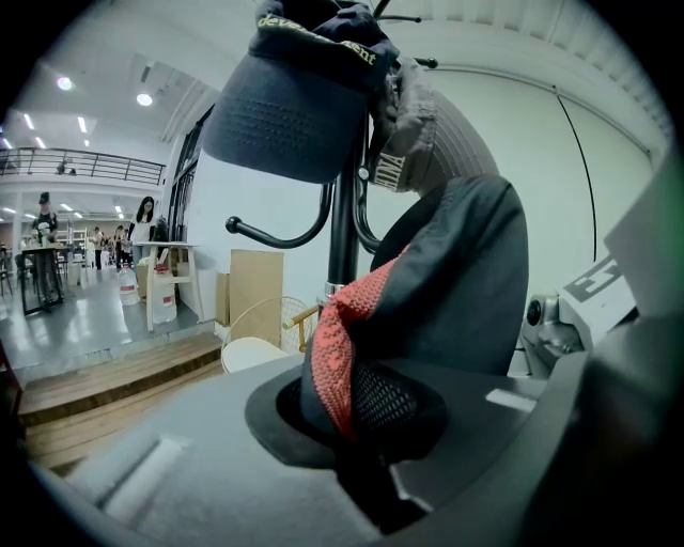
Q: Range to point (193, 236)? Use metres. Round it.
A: 1.57 metres
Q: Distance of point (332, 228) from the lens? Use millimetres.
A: 162 millimetres
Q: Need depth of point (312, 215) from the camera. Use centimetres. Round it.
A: 91 centimetres
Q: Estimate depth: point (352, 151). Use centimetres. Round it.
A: 13 centimetres
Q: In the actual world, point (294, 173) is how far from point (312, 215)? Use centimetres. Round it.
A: 87 centimetres
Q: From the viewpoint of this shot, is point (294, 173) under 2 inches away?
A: No
